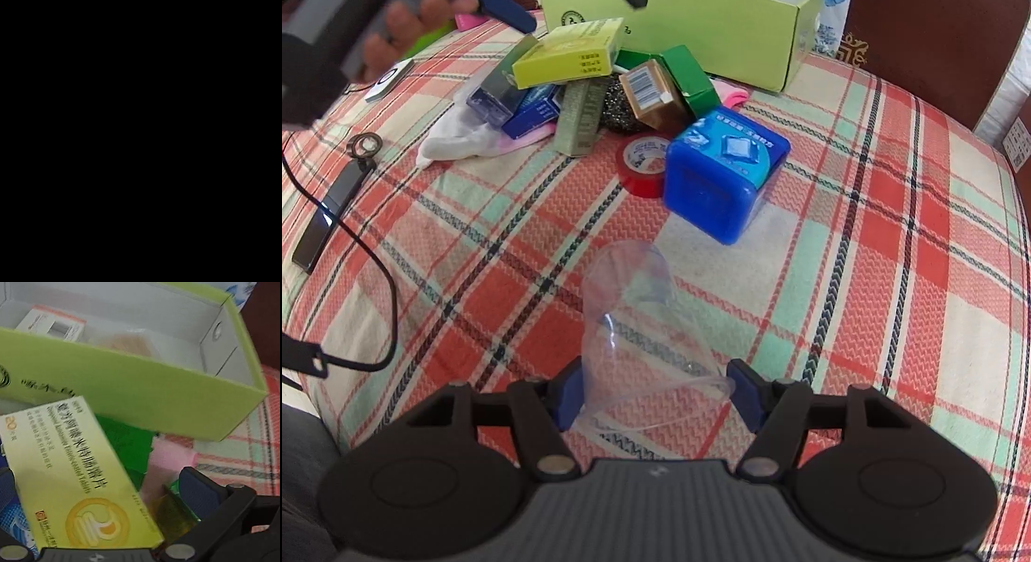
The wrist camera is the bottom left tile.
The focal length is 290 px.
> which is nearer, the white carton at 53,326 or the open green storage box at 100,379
open green storage box
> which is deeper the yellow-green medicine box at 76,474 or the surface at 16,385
surface at 16,385
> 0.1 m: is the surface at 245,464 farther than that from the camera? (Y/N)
Y
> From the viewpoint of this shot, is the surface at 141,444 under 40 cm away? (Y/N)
Y
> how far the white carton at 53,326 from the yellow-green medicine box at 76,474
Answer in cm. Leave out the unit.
18.0
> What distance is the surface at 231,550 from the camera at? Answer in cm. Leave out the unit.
6.3
